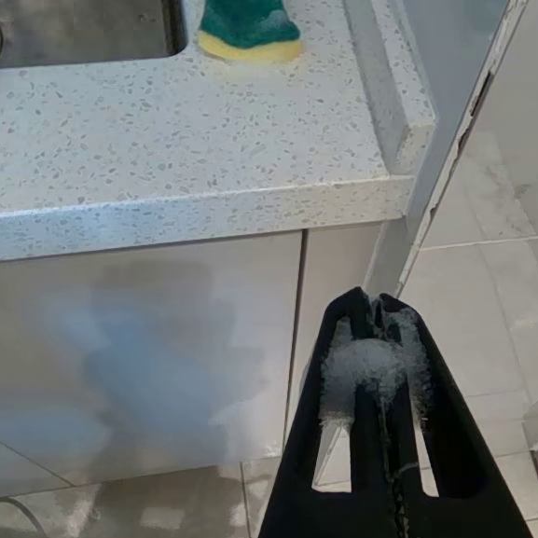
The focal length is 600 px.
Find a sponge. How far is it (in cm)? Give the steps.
Pixel: (248, 31)
Endpoints: (198, 30), (298, 30)
Size in pixels = 298 - 198 = 100 px
Physical size ≈ 5.3 cm
Distance from the camera = focal length × physical size / size in pixels = 600 × 5.3 / 100 = 31.8 cm
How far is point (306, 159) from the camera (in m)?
0.30
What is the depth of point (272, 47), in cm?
32.1
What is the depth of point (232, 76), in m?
0.32
